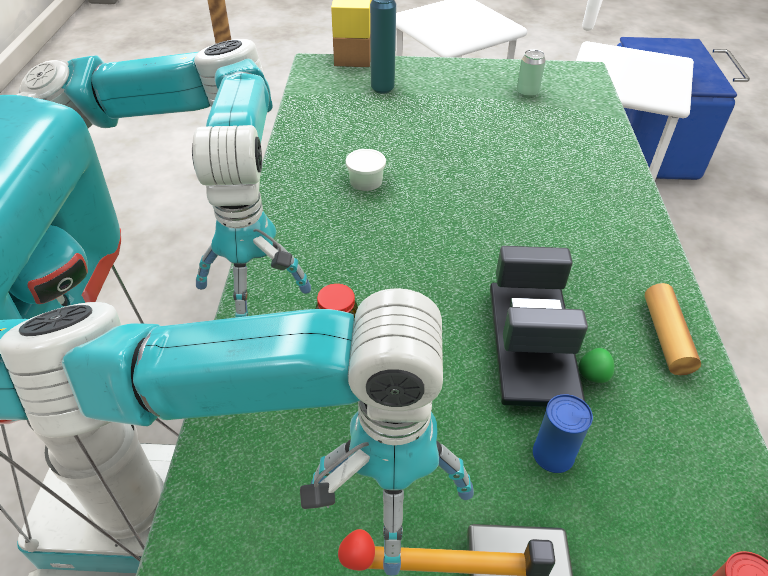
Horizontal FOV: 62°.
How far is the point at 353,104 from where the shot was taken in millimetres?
1797

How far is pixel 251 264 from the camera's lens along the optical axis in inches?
52.71

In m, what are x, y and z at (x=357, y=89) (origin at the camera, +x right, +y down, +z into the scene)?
(-0.077, -0.578, 1.856)

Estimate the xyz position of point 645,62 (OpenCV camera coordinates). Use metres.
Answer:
(1.045, -0.901, 2.548)

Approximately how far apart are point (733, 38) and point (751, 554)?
3.89 m

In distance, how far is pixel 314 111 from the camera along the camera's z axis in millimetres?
1769

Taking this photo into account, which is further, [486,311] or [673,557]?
[486,311]

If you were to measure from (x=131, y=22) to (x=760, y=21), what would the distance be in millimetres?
3911

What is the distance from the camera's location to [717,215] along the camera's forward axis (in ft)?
8.70

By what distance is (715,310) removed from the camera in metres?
2.28

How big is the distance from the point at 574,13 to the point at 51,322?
4224mm

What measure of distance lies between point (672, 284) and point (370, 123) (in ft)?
2.87

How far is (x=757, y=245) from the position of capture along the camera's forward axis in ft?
8.28

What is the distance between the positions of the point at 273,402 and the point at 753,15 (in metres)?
4.70

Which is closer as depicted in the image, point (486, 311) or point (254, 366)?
point (254, 366)

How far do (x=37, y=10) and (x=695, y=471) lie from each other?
4.32 m

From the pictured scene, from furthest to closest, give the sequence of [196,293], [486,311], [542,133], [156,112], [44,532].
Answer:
[196,293] > [542,133] > [44,532] > [486,311] > [156,112]

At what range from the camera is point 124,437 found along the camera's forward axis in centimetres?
130.5

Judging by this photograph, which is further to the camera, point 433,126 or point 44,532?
point 433,126

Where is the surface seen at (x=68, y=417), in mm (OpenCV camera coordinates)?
(-255, 105, 516)

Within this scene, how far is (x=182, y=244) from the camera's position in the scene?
2498mm

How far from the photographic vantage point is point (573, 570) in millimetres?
906

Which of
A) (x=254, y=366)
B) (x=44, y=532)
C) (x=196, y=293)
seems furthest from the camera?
(x=196, y=293)
